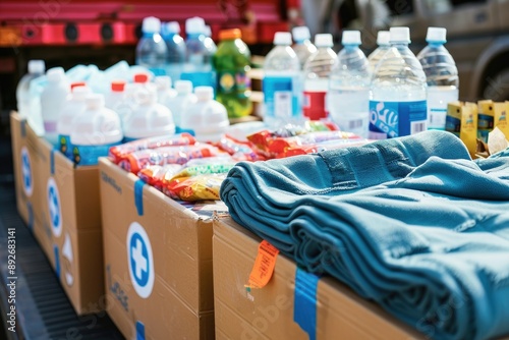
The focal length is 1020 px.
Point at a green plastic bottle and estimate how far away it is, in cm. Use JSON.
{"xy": [233, 73], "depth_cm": 233.2}
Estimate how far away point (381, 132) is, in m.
1.63
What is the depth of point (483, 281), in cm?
111.0
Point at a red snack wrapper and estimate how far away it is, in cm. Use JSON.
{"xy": [149, 145], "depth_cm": 173.5}
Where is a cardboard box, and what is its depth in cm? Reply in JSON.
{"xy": [72, 226], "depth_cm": 182.7}
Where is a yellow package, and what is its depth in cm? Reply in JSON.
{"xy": [463, 123], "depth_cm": 163.3}
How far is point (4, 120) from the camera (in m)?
2.91
